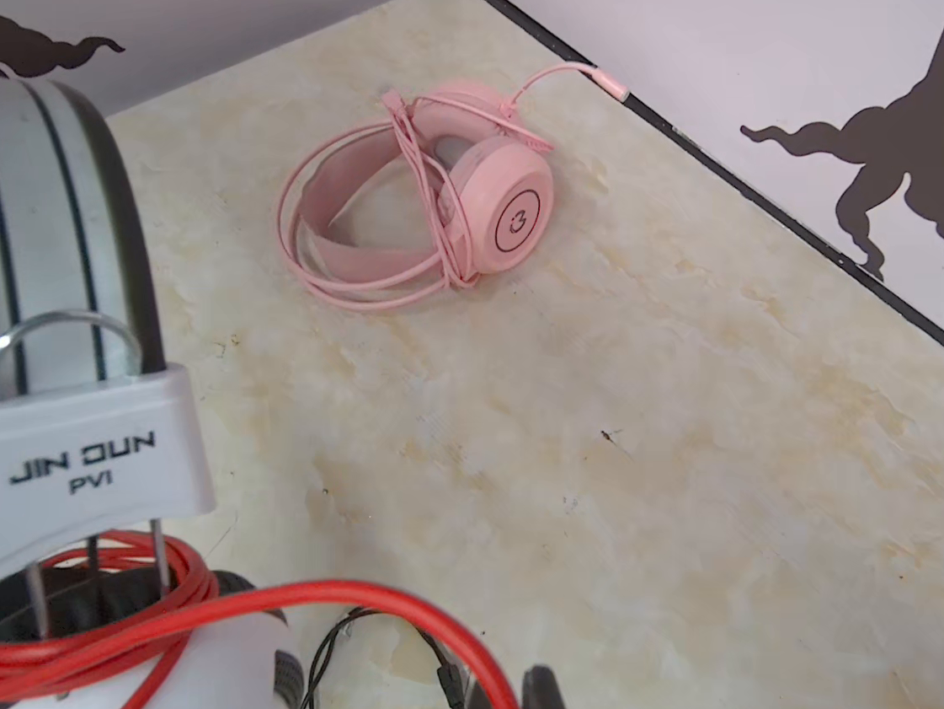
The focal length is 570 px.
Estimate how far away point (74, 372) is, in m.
0.109
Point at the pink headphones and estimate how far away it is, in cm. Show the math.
Location: (489, 200)
Endpoints: (431, 92), (484, 271)
Size in the image = sqrt((484 - 431)^2 + (271 - 92)^2) = 187 px
Physical size ≈ 14.5 cm
Distance = focal length * physical size / size in the image = 570 * 14.5 / 187 = 44.2 cm
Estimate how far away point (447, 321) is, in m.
0.468
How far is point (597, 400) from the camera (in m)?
0.445
